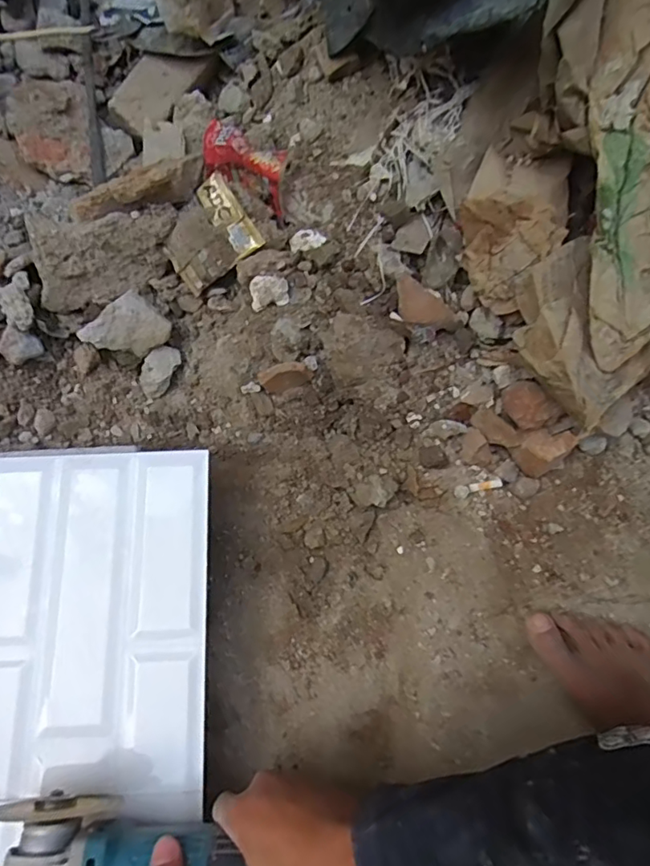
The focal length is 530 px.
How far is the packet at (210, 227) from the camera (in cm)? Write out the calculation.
Edge pixels: (171, 262), (242, 206)
Real size ~ 9.9 cm
Size in pixels = sqrt((242 - 171)**2 + (262 - 206)**2) = 90 px
Distance = focal length * real size / size in pixels = 530 * 9.9 / 90 = 58.3 cm
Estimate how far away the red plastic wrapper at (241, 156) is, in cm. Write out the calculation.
Edge pixels: (212, 120), (280, 219)
Real size ~ 12.8 cm
Size in pixels = sqrt((280 - 212)**2 + (219 - 120)**2) = 120 px
Distance = focal length * real size / size in pixels = 530 * 12.8 / 120 = 56.5 cm
